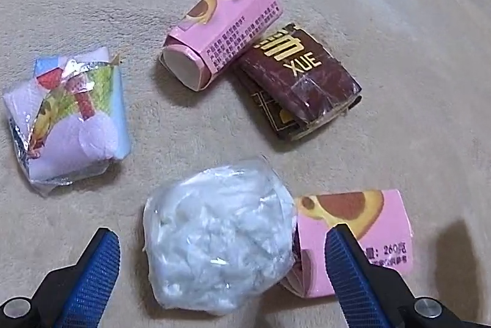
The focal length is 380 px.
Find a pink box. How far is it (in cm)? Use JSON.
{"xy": [224, 26], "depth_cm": 16.4}
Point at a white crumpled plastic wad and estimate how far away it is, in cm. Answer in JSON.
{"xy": [215, 234], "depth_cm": 11.4}
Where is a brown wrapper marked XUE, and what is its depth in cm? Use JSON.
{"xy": [301, 81], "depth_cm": 17.9}
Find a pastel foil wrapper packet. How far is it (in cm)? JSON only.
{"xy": [68, 118], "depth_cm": 13.1}
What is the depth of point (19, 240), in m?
0.13
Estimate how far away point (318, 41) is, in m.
0.22
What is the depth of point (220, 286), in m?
0.12
